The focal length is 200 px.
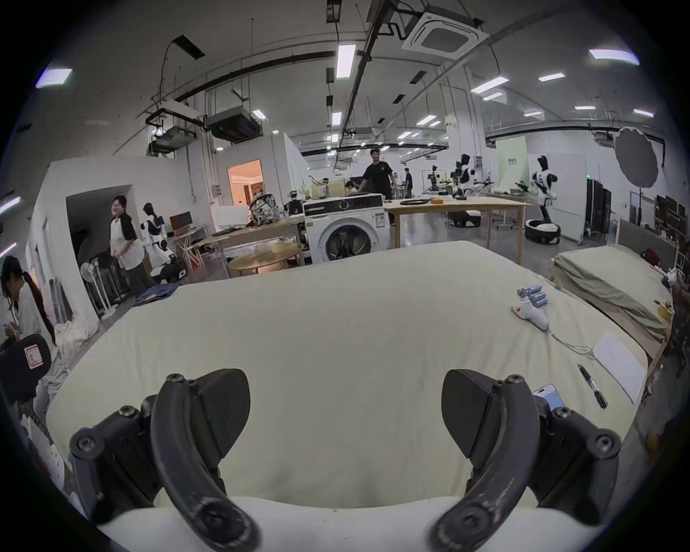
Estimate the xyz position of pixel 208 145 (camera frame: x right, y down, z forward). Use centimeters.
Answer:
(-413.7, -396.0, 444.7)

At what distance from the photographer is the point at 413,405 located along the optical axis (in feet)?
0.970

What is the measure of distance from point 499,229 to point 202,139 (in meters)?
8.061

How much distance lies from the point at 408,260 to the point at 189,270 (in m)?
4.271

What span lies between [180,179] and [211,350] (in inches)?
256.53

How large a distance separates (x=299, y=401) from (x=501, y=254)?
10.067 feet

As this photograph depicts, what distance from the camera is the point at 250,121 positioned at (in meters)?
4.151

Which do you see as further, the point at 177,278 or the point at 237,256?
the point at 177,278

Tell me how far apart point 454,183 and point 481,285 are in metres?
5.172

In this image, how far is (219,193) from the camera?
208.87 inches

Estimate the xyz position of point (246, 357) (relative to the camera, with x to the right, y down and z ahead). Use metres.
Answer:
(-0.247, 0.204, 0.448)

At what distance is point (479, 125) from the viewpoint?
4.419m

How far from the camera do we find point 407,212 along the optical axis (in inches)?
59.55

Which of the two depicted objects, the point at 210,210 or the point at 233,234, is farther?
the point at 210,210

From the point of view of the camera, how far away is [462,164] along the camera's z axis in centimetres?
337.8

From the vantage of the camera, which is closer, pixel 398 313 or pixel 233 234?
pixel 398 313

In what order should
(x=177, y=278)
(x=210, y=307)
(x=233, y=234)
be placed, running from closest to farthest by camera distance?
(x=210, y=307) → (x=233, y=234) → (x=177, y=278)

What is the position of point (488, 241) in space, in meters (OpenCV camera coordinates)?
(2.017, -0.486, 2.396)

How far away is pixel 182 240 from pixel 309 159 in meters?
5.780

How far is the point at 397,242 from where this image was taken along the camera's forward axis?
162.6 centimetres

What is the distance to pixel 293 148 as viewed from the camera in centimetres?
613.4

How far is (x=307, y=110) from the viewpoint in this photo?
6.272 meters

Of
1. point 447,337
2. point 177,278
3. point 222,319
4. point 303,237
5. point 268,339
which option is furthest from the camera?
point 177,278
